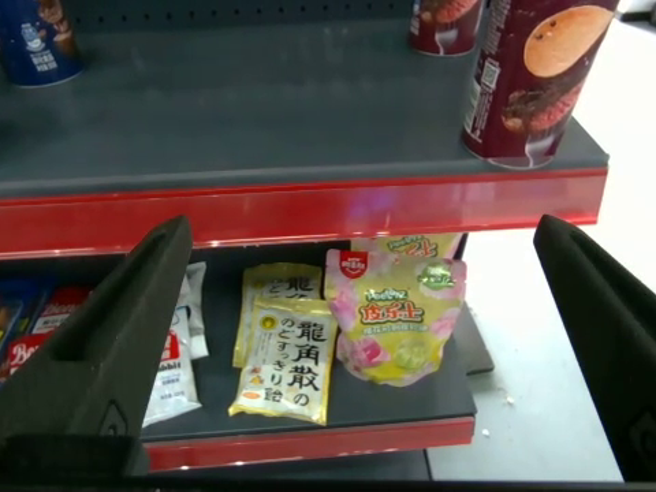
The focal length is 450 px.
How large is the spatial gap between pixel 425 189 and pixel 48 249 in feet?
0.85

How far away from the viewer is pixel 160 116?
36.3 cm

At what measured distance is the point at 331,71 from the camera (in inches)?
16.51

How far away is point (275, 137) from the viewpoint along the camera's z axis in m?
0.34

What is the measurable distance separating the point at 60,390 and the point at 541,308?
4.875 feet

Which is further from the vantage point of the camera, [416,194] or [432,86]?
[432,86]

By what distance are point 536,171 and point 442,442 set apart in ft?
1.60

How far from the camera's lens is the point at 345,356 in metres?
0.67

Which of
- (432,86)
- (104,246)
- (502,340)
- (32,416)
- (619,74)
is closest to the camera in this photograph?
(32,416)

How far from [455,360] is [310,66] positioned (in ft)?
1.63

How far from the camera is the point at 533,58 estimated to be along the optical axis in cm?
26.0

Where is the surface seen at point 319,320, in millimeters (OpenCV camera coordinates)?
(-14, 118, 714)

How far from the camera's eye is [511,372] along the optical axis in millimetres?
1238

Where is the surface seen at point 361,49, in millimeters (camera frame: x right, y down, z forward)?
(34, -199, 456)

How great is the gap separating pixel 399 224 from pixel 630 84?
244.0 cm

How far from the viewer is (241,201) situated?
0.986 feet

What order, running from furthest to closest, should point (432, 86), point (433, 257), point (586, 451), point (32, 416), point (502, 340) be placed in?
point (502, 340)
point (586, 451)
point (433, 257)
point (432, 86)
point (32, 416)

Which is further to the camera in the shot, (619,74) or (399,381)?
(619,74)

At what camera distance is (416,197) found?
311 mm

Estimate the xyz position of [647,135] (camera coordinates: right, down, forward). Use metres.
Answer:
(1.363, -0.471, 1.914)

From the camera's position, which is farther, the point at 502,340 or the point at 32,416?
the point at 502,340

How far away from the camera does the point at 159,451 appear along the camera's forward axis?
61.0 centimetres

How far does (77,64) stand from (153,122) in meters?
0.14
